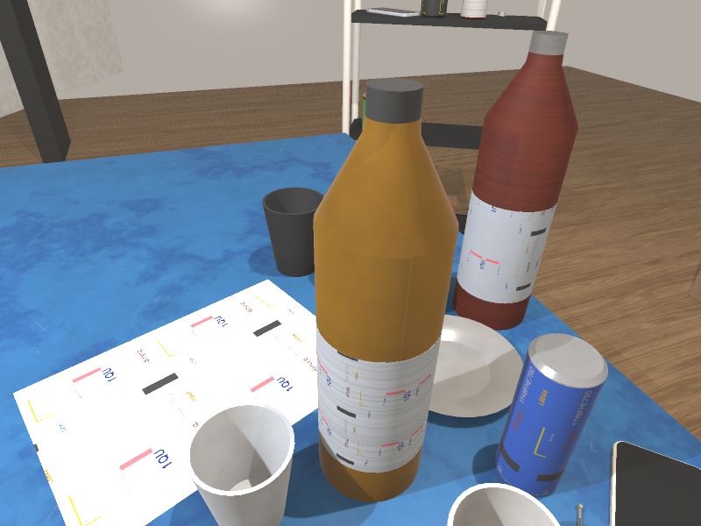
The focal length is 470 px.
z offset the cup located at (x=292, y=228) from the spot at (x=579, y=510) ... 21.3cm
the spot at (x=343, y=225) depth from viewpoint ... 25.9cm
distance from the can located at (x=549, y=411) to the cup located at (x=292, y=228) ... 36.2cm
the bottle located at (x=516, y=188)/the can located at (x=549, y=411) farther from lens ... the bottle
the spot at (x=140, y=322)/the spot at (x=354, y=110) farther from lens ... the spot at (x=354, y=110)
